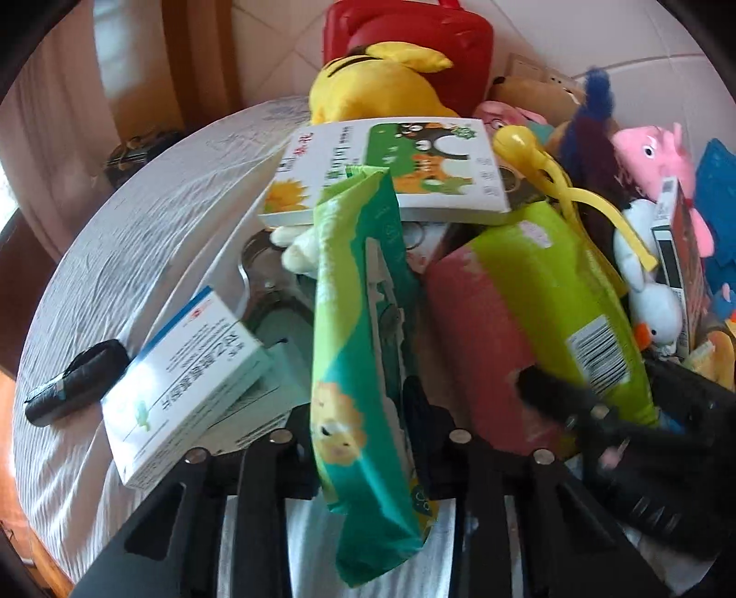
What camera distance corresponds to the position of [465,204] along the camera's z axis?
153mm

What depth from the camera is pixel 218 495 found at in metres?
0.058

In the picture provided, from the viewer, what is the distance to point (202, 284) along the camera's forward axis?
190mm

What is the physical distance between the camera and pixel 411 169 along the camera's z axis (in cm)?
16.7

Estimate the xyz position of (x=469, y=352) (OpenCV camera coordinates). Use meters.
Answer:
(0.054, 0.022, 0.140)

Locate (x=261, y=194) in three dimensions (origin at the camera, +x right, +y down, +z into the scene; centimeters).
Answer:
(-10.6, -11.6, 25.2)

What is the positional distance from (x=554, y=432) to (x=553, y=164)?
0.211 metres

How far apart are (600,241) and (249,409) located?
0.281 meters

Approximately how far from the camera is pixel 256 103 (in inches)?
21.46

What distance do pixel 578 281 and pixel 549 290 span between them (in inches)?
0.71

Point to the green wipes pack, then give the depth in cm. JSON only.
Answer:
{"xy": [364, 350], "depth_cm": 6.9}

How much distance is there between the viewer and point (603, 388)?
9.5 cm

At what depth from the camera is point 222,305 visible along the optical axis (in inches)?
5.76

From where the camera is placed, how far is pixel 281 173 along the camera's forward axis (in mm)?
181

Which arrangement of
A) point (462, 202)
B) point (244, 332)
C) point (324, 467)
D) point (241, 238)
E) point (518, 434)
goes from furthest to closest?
point (241, 238) → point (462, 202) → point (244, 332) → point (518, 434) → point (324, 467)

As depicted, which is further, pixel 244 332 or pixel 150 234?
pixel 150 234

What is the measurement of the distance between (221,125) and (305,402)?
54.8cm
